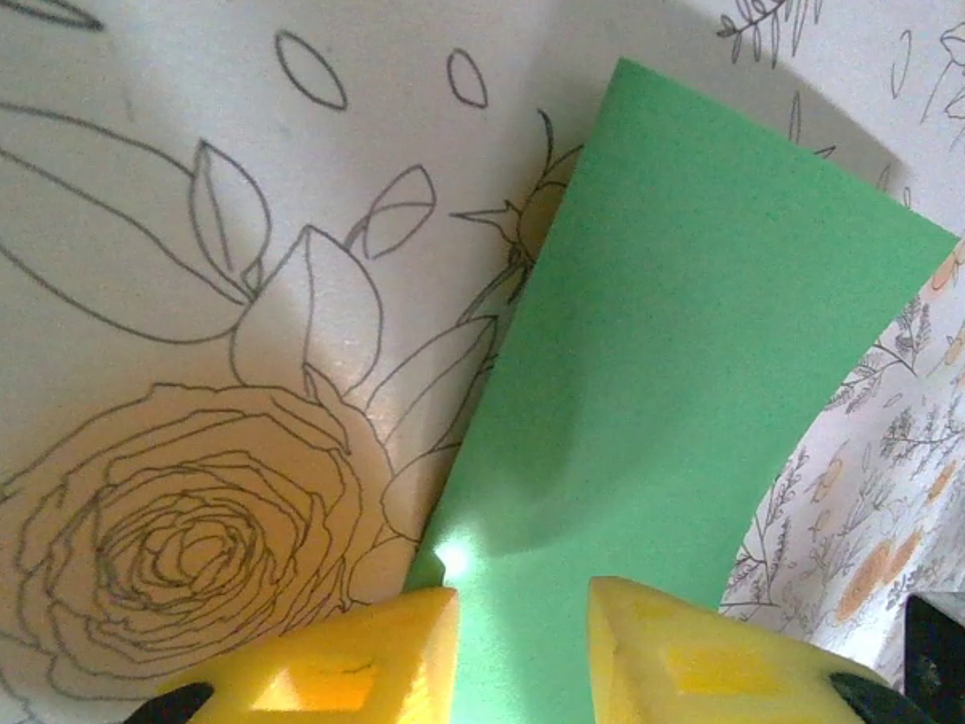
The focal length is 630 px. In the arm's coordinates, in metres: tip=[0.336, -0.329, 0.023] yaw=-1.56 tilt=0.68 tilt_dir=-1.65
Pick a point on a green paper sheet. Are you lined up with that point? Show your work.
Green paper sheet: at (718, 275)
Going straight down, the gripper lands at: (501, 592)
Offset right in the picture ≈ 0.037 m
Offset up in the picture ≈ 0.045 m
Picture right, in the arm's axes = (cos(yaw), sin(yaw)) = (cos(-1.56), sin(-1.56)) = (0.011, -1.000)
Picture up, in the arm's axes = (-sin(yaw), cos(yaw)) = (1.000, 0.011)
Move = offset right × picture right + offset up × picture up = 0.037 × (0.011, -1.000) + 0.045 × (1.000, 0.011) = (0.045, -0.037) m
Goal = tip + move = (0.336, -0.329) + (0.045, -0.037) = (0.381, -0.366) m
Distance to move = √(0.045² + (-0.037)²) = 0.058 m
Lined up (within 0.02 m)? 0.058 ≥ 0.02, so no
